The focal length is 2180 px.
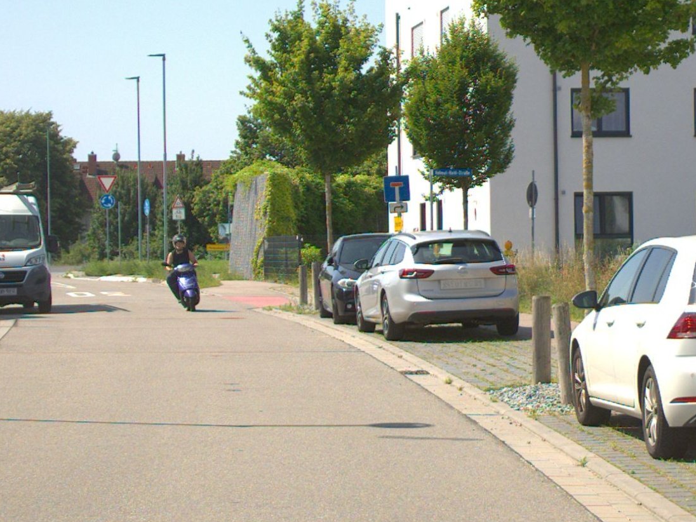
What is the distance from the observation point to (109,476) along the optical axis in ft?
44.4

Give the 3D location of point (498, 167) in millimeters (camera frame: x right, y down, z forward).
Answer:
(3487, -2165, 50480)

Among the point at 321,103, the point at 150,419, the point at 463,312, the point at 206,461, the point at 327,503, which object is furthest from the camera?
the point at 321,103

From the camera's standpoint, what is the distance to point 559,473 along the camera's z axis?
1384cm

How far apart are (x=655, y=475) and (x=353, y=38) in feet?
98.5

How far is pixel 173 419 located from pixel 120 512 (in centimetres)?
602

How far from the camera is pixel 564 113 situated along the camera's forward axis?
2347 inches

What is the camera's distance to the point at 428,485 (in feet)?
43.0

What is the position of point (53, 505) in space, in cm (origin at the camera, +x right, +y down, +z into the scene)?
(-165, 136, 1225)

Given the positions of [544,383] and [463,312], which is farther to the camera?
[463,312]

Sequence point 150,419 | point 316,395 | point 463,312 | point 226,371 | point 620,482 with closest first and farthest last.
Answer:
point 620,482
point 150,419
point 316,395
point 226,371
point 463,312

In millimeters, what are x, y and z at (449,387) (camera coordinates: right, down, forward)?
(1010, 1256, 21727)

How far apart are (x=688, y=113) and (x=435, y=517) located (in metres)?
49.7

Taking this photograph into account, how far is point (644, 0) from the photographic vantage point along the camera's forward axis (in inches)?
751

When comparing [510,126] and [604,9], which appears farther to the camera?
[510,126]

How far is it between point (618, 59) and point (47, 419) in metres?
5.82

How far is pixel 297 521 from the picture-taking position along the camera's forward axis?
1149 centimetres

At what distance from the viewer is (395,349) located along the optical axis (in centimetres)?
2820

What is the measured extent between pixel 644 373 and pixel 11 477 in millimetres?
4355

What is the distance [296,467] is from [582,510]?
2.68 m

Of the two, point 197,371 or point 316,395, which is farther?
point 197,371

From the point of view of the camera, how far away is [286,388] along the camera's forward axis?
21125mm

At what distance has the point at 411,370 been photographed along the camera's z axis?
957 inches
